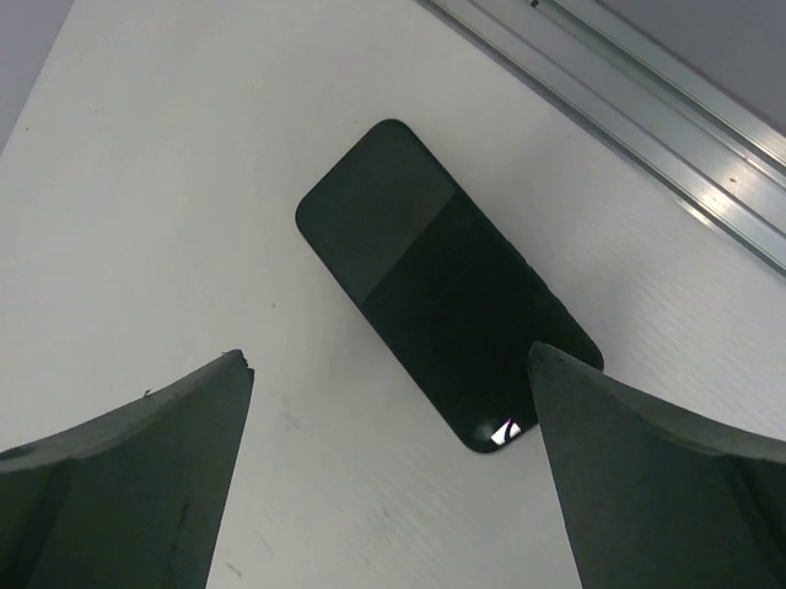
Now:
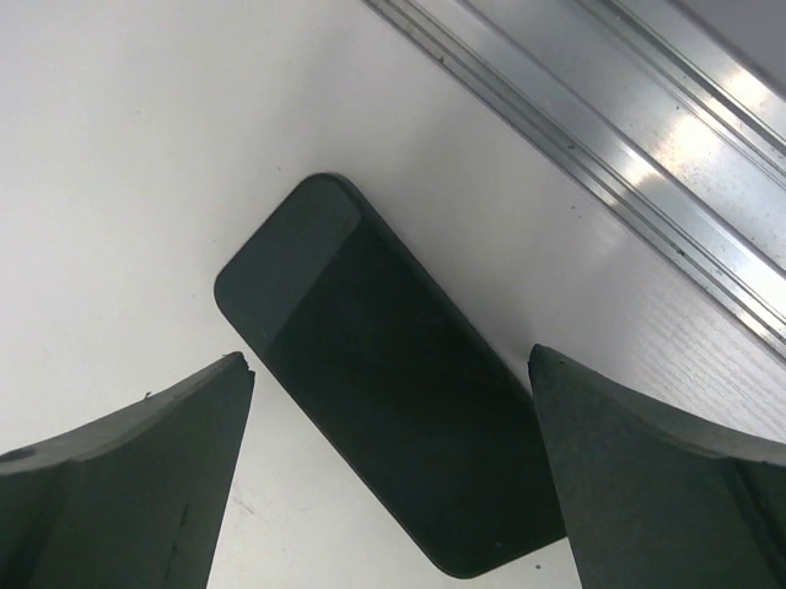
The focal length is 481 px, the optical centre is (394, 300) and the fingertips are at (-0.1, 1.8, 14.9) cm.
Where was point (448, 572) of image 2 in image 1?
[473, 448]
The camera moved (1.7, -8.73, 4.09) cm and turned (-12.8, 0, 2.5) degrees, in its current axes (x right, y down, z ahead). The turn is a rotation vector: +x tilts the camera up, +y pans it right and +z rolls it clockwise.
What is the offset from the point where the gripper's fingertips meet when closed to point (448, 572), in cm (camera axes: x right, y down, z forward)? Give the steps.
Match in image 1: (473, 448)
Lens distortion: small
Corrected for the turn = (473, 448) rotated by (12.8, 0, -2.5) degrees = (474, 333)
Shift in y = 333 − 572 = -239 px
Pixels from centre = 333 − 300 = 33 px
Depth = (focal length × move down − pixels from centre × move ahead) / shift = (481 × (-8.73) − 33 × 4.09) / (-239) = (-4199.13 − 134.97) / (-239) = -4334.1 / (-239) = 18.1 cm
Right of the camera = (x − centre x) × depth / focal length = (448 − 394) × 18.1 / 481 = 2.0 cm
Down from the camera = (y − centre y) × depth / focal length = (572 − 300) × 18.1 / 481 = 10.2 cm
From the fingertips = (right, down, depth) − fingertips = (2.0, 10.2, 18.1) − (-0.1, 1.8, 14.9) = (2.1, 8.4, 3.2) cm
Between the fingers? no
